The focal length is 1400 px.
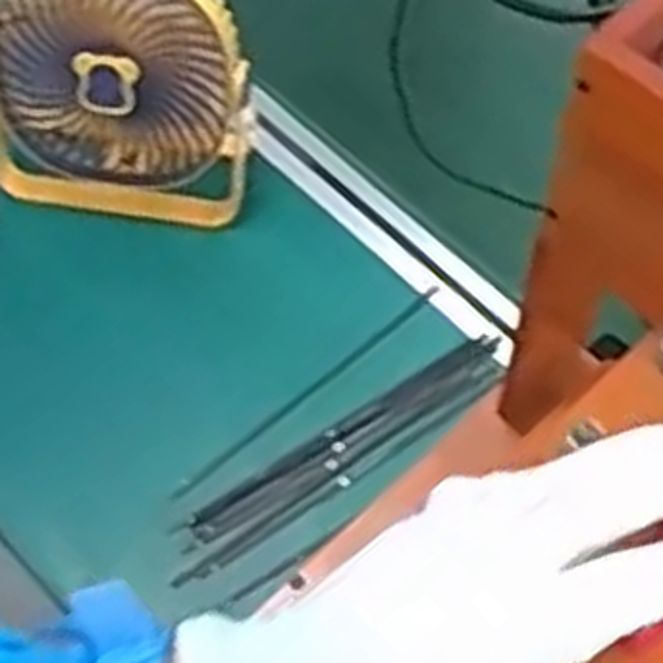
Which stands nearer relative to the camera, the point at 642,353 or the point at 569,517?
the point at 569,517

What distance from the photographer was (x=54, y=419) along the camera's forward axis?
83.2cm

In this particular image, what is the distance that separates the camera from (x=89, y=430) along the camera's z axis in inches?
32.65

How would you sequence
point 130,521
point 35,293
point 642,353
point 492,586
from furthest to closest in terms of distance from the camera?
point 35,293
point 130,521
point 642,353
point 492,586

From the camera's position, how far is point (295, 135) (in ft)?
3.228

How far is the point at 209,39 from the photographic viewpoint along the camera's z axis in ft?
2.785

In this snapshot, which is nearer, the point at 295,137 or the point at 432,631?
the point at 432,631

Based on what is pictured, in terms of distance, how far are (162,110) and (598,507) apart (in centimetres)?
55.0

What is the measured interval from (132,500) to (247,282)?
0.549 ft

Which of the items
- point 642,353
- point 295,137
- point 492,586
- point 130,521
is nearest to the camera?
point 492,586

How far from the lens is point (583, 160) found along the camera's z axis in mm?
570

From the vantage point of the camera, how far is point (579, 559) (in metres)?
0.403

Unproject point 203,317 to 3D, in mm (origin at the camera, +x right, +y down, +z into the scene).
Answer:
(-81, -9, 881)

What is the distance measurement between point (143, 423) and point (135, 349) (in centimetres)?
5.4

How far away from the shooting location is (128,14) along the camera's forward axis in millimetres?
831

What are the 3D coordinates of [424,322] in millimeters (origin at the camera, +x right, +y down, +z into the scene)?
(57, -5, 866)

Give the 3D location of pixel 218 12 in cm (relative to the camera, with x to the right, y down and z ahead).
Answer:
(-6.7, -18.8, 83.0)

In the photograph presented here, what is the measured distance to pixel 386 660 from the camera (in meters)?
0.412

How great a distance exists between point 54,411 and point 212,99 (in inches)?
8.37

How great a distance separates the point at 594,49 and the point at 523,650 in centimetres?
23.1

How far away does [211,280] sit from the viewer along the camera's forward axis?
35.12 inches

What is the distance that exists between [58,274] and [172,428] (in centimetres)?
13.5
